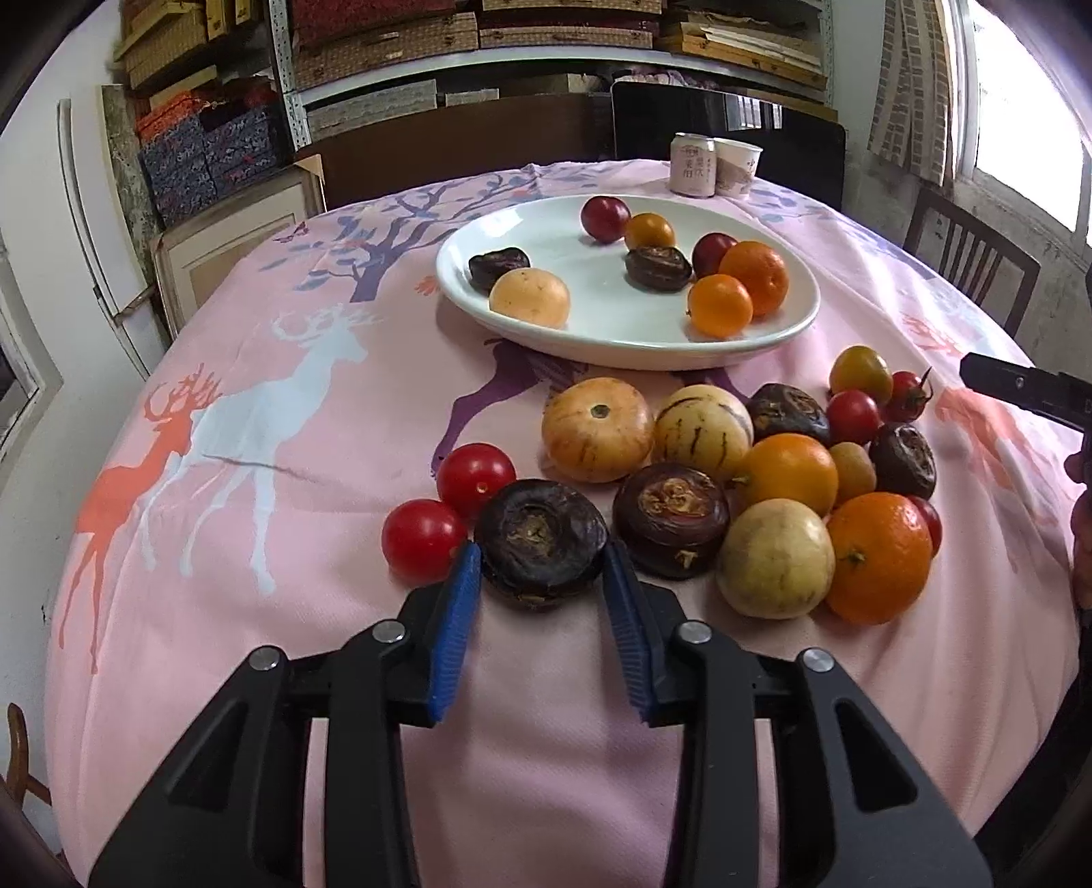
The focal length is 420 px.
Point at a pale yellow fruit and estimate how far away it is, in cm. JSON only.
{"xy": [530, 298], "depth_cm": 19.8}
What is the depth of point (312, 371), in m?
0.23
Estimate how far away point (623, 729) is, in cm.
9.9
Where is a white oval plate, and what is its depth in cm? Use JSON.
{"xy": [615, 341], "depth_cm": 17.0}
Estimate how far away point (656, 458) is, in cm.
15.5
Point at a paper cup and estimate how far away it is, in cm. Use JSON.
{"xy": [736, 166], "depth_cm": 43.0}
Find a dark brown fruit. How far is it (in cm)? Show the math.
Location: (539, 541)
Edge pixels: (475, 530), (601, 553)
Size in pixels = sqrt((601 - 475)^2 + (553 - 530)^2) = 128 px
Real size: about 3.7 cm
Distance from the camera = focal length * real size / size in pixels = 420 * 3.7 / 128 = 12.1 cm
